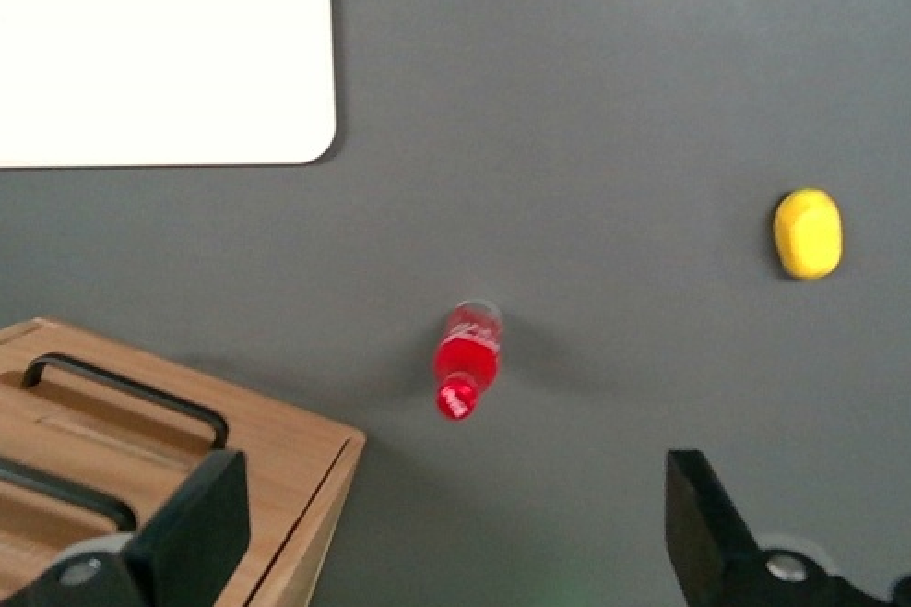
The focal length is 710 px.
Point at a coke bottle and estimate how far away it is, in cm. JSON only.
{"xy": [467, 364], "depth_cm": 53.7}
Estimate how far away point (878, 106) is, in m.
0.638
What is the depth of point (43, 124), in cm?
65.9
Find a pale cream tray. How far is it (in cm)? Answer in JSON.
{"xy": [126, 8], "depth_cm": 64.2}
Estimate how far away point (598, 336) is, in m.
0.675
